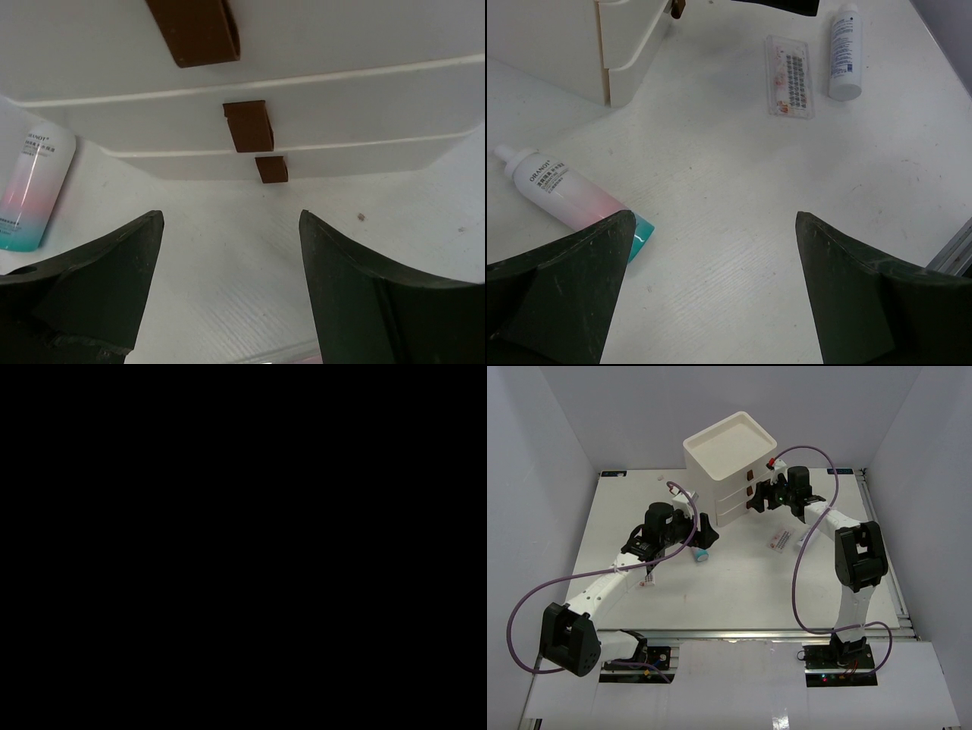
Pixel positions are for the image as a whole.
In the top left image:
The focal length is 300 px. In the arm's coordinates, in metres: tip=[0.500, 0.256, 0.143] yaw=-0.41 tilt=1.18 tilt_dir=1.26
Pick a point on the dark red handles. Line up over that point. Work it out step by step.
Dark red handles: pixel (249, 125)
Spot straight below the gripper: (265, 241)
Offset right in the picture ~ 0.012 m, ignoring height (the point only appears left of the landing spot because of the viewpoint)
Offset up in the picture ~ 0.043 m
Picture right, in the arm's axes = (cos(yaw), sin(yaw)) = (cos(-0.41), sin(-0.41)) = (0.917, -0.399)
Picture up, in the arm's axes = (-sin(yaw), cos(yaw)) = (0.399, 0.917)
Move = offset right * picture right + offset up * picture up = 0.012 * (0.917, -0.399) + 0.043 * (0.399, 0.917) = (0.028, 0.035) m
Goal = tip + move = (0.500, 0.256) + (0.028, 0.035) = (0.528, 0.291) m
Length of the move = sqrt(0.028**2 + 0.035**2) = 0.045 m
Already lined up (within 0.02 m)? 0.045 >= 0.02, so no
